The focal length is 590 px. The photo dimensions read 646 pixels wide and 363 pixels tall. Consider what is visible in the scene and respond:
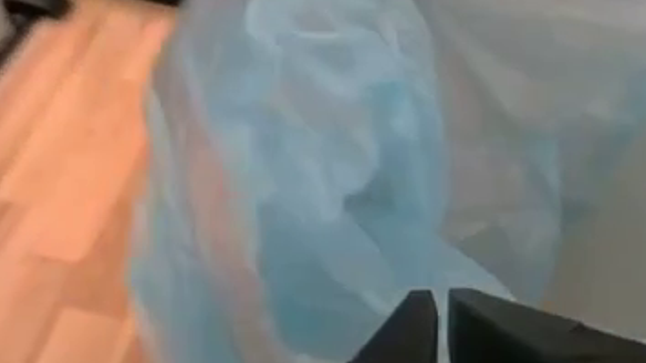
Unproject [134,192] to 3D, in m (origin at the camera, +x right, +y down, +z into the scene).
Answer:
(-0.151, 0.009, 0.494)

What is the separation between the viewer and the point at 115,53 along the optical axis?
591 millimetres

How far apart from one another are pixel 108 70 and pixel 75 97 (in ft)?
0.144

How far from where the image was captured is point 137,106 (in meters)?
0.552

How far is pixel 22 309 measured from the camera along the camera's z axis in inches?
16.66

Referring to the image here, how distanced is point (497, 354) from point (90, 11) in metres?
0.634

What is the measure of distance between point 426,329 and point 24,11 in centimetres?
63.5

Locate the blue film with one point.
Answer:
[398,115]

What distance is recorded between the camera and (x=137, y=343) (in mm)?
415

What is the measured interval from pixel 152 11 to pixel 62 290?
1.060 feet

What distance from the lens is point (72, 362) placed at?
0.403 metres

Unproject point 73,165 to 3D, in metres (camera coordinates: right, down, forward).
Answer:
(-0.202, -0.013, 0.504)

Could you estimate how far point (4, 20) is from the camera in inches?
24.94

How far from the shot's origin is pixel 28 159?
1.645 feet

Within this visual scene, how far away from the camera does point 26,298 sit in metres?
0.428
